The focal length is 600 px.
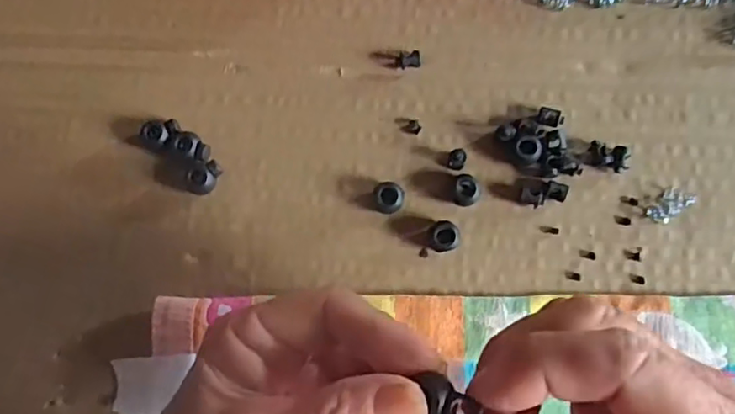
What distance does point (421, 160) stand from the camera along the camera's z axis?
0.30m

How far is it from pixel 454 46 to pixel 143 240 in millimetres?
187

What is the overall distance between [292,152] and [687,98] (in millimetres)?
197

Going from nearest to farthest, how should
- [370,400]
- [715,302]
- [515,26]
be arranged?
[370,400], [715,302], [515,26]

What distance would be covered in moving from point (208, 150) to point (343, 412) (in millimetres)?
173

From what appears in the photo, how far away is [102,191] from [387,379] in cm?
20.6

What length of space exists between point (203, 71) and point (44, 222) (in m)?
0.11

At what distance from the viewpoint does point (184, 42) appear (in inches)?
12.47

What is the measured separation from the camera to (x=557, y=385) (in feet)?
0.52

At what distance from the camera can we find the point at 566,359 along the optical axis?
6.20 inches

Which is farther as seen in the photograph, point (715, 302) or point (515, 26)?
point (515, 26)

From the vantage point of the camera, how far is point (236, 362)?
0.20 meters

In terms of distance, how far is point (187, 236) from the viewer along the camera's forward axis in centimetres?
30.4

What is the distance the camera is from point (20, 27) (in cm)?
32.7

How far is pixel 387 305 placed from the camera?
0.29 m

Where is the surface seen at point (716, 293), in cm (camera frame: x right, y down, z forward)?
(16.3, 4.0, 27.9)

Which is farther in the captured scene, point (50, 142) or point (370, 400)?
point (50, 142)

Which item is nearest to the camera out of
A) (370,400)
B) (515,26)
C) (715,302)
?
(370,400)

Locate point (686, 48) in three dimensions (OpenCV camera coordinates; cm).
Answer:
(15.8, -7.9, 29.5)

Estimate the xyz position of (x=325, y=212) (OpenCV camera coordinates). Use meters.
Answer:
(-0.021, 0.003, 0.301)

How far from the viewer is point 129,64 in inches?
12.50

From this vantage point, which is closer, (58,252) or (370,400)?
(370,400)
